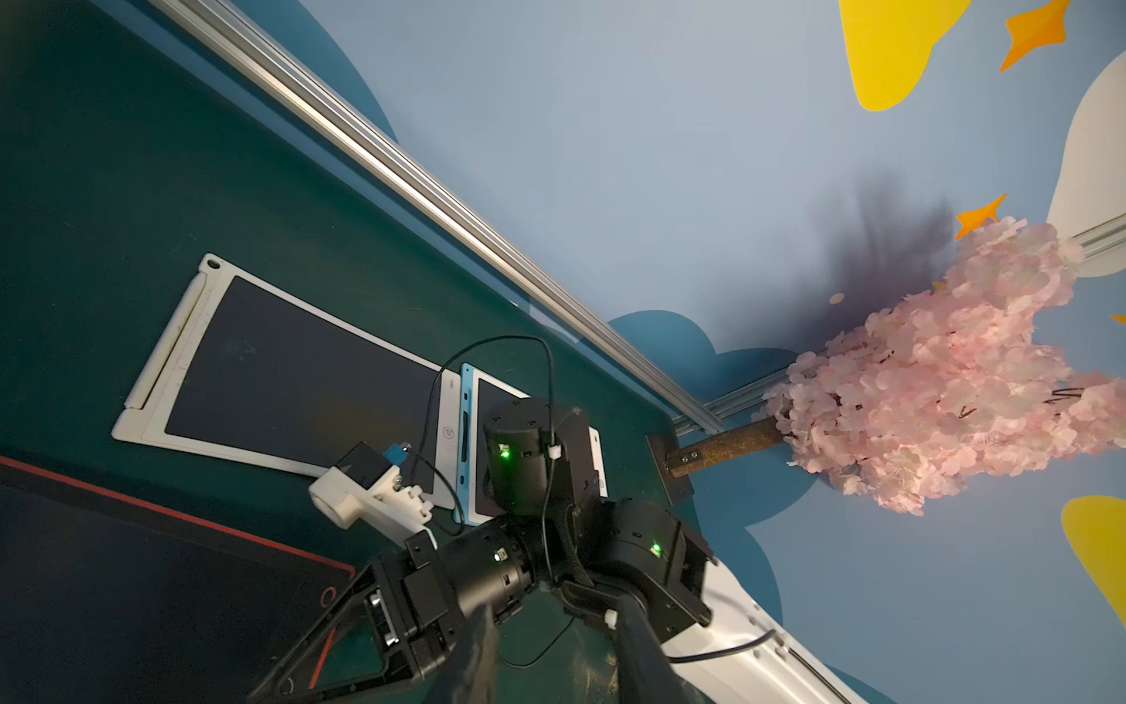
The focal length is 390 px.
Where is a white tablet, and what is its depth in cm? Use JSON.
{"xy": [267, 385], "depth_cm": 30.9}
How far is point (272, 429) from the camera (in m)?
0.300
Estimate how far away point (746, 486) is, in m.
0.816
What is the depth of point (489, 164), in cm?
47.0
